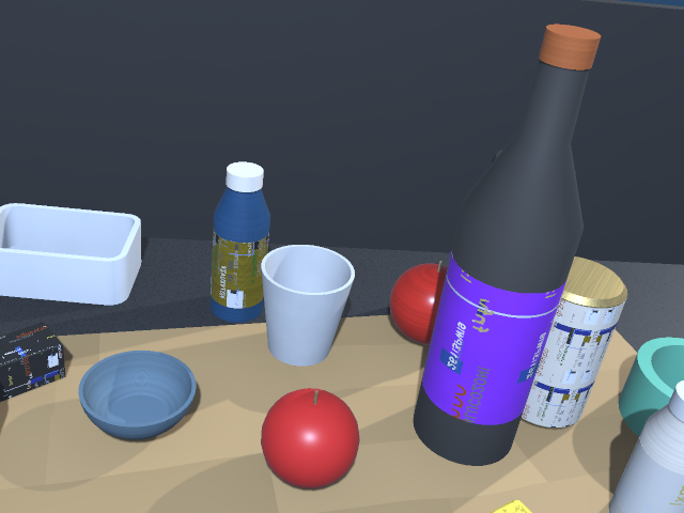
the cup near 304,313 depth from viewpoint (inches): 23
the point at 348,508 depth from viewpoint (inches): 20
the point at 325,322 depth from viewpoint (inches): 23
the bottle near 508,268 depth from viewpoint (inches): 18
the point at 615,347 depth from viewpoint (inches): 27
the point at 627,406 depth from viewpoint (inches): 24
